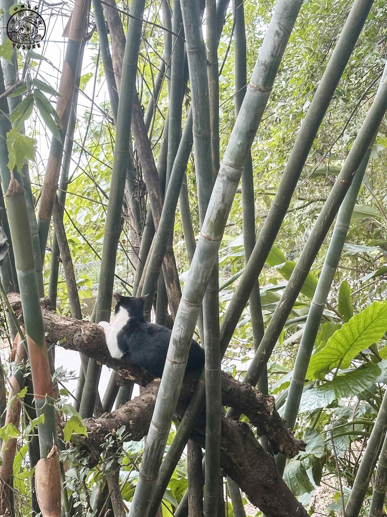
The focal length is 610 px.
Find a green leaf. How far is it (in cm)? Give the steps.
Pixel: (339, 387)
Endpoints: (299, 407), (380, 369)
Apparent size = sqrt((380 - 299)^2 + (407 - 369)^2) = 89 px
Physical size ≈ 33.9 cm
Distance = focal length * physical size / apparent size = 610 * 33.9 / 89 = 232.3 cm
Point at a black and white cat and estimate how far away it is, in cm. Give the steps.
Pixel: (143, 338)
Endpoints: (99, 322), (199, 370)
Apparent size = sqrt((199 - 99)^2 + (370 - 322)^2) = 111 px
Physical size ≈ 40.1 cm
Distance = focal length * physical size / apparent size = 610 * 40.1 / 111 = 220.4 cm
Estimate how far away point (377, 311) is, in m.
2.23
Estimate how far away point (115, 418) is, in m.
1.87
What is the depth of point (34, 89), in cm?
150.3
